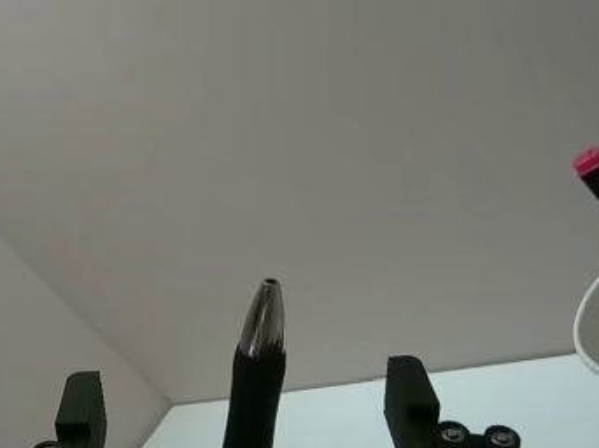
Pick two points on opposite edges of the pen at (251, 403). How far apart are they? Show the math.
Physical span ≈ 1.0 cm
Endpoints: (229, 401), (276, 407)
Span in the image = √((276 − 229)² + (407 − 401)²) = 47 px
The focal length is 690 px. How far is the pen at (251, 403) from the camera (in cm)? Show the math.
Depth = focal length × physical span / span in the image = 690 × 1.0 / 47 = 14.7 cm
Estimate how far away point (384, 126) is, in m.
0.417
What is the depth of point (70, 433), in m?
0.156
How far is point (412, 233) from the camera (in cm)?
46.7
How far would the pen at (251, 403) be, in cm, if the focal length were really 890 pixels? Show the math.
Depth = focal length × physical span / span in the image = 890 × 1.0 / 47 = 18.9 cm
